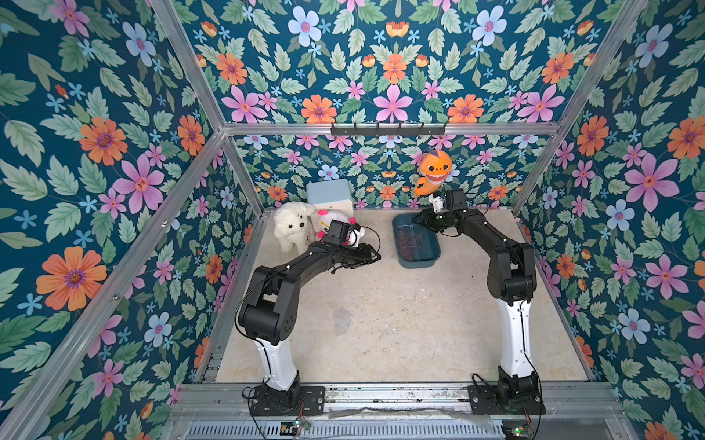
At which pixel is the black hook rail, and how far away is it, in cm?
(400, 131), 93.9 cm
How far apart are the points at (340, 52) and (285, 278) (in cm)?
66.7
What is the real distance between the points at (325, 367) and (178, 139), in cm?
79.7
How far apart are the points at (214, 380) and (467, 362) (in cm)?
75.9
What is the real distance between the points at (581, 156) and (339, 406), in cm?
107.8
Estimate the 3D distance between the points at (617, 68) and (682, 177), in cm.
37.5
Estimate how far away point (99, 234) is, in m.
0.561
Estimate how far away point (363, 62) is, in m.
0.797
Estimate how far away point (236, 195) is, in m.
1.096
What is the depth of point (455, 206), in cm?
86.7
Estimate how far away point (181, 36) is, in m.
0.736
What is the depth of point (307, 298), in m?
0.958
